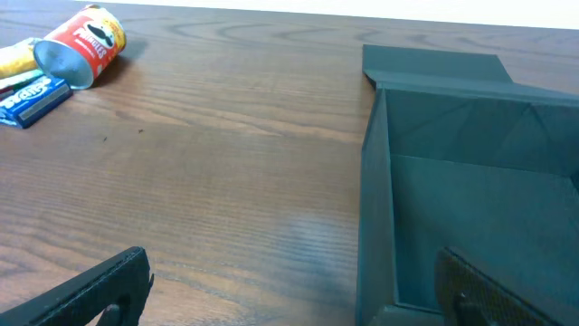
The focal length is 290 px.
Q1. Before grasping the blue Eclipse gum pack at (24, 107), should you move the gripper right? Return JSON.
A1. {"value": false}

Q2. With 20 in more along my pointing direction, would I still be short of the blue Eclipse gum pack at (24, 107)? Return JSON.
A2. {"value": false}

